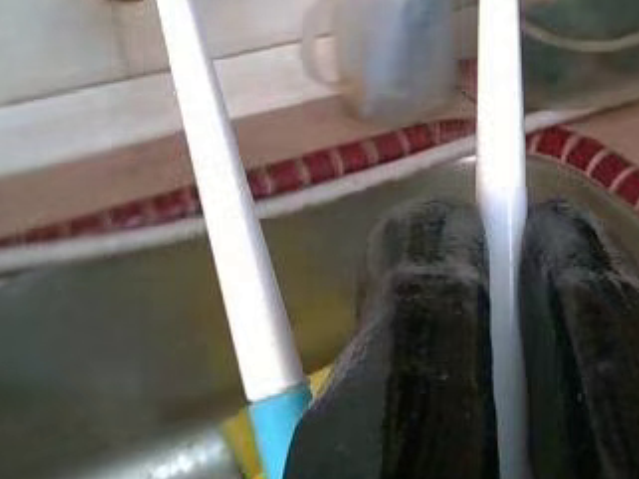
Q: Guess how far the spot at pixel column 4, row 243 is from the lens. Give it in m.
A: 0.392 m.
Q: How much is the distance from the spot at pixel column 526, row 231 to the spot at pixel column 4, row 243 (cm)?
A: I'd say 34.4 cm.
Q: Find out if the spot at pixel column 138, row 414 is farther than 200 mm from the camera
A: yes
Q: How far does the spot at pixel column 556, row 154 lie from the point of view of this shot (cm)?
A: Around 41.0 cm.
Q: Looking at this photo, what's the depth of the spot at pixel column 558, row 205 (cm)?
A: Looks like 8.9 cm.
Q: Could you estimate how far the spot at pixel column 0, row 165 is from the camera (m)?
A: 0.443 m, roughly.
